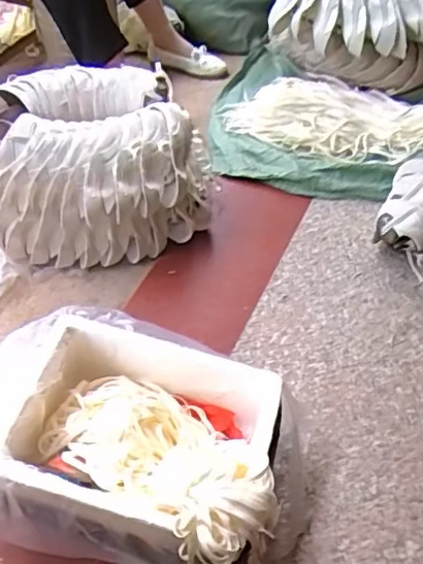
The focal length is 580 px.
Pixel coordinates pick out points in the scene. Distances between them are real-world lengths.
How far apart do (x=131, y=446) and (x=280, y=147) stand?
2.785 ft

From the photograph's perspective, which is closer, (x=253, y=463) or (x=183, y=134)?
(x=253, y=463)

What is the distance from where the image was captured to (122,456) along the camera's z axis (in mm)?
734

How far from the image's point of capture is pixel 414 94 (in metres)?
1.45

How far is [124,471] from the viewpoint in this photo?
733 millimetres

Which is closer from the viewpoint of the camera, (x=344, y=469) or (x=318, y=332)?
(x=344, y=469)

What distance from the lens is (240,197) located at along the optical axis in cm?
128.8

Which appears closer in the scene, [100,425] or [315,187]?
[100,425]

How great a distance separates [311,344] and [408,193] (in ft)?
1.18

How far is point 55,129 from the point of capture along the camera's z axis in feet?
3.58

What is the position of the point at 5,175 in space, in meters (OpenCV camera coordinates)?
(-0.382, -0.194, 1.090)

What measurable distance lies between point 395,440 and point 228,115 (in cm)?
88.7

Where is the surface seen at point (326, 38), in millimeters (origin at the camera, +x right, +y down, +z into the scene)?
(267, -560, 1386)

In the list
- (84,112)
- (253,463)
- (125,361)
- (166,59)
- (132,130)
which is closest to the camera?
(253,463)

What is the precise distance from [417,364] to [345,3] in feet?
2.70

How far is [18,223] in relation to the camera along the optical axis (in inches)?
44.49

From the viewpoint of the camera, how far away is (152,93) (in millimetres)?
1147

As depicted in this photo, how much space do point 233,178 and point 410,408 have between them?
0.63 meters

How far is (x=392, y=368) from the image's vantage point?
3.358 feet

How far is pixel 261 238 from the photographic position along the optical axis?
120.2 centimetres

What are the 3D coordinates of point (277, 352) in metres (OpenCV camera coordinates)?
(0.118, 0.129, 1.029)

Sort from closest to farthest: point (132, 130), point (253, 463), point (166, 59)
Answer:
point (253, 463) → point (132, 130) → point (166, 59)

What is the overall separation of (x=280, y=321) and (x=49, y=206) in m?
0.48
